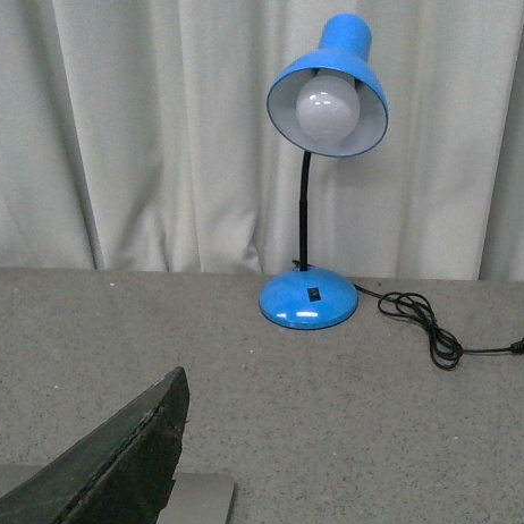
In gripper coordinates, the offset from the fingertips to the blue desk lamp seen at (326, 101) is 1.1cm to the left, 0.4cm up and 35.3cm forward.
